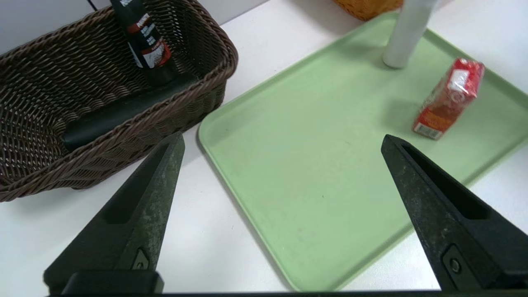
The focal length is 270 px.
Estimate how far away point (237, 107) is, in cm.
38.9
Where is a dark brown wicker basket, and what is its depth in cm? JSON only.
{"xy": [70, 71], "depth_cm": 36.8}
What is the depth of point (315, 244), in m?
0.29
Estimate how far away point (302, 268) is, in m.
0.29
